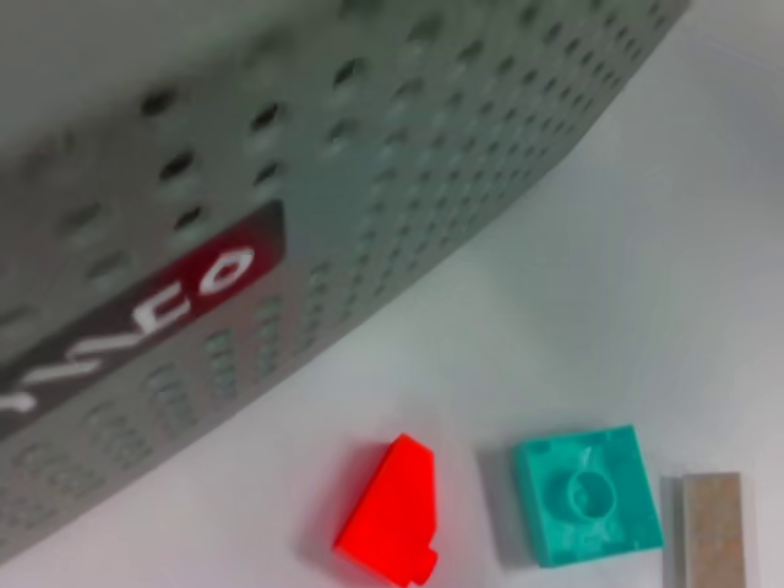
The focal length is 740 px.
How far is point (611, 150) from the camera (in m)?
0.237
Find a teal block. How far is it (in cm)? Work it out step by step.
Location: (583, 489)
Edge pixels: (523, 507), (648, 484)
Size in pixels = √((648 − 523)² + (507 − 484)²) = 127 px
Actual size ≈ 3.3 cm
Distance = focal length × actual size / size in pixels = 740 × 3.3 / 127 = 19.2 cm
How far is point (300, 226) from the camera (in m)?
0.104
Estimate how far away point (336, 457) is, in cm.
19.4
